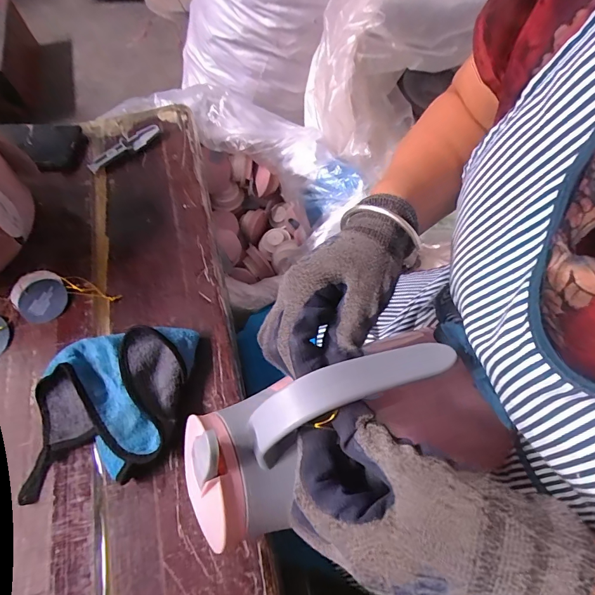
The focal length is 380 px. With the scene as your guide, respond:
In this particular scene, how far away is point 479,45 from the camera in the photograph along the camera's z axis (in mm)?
281

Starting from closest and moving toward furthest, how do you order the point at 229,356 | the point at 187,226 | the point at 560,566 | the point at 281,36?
the point at 560,566
the point at 229,356
the point at 187,226
the point at 281,36

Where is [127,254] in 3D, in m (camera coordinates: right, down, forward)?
(-0.195, -0.049, 0.432)

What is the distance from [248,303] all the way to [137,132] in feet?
0.919

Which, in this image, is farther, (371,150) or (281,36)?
(281,36)

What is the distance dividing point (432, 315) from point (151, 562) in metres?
0.325

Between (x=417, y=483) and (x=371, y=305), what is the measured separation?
10.5 centimetres

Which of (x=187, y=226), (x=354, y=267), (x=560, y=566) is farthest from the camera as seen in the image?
(x=187, y=226)

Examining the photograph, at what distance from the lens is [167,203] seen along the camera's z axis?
46.8 cm

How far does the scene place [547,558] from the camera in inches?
6.39

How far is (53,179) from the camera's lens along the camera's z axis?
484mm

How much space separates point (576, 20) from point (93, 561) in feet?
1.558

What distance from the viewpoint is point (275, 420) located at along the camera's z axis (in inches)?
8.59

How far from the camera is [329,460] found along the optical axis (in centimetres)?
21.4

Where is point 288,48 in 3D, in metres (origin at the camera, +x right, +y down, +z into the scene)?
(-0.019, -0.563, 0.855)

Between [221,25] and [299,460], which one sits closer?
[299,460]

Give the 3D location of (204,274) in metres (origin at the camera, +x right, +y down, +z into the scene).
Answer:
(-0.103, -0.026, 0.421)

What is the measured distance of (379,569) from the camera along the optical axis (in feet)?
0.574

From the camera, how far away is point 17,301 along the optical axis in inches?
15.84

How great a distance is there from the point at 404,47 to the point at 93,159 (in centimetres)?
49.2

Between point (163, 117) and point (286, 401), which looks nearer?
point (286, 401)

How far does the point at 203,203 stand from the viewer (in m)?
0.474

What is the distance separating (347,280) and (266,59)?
85.6 cm
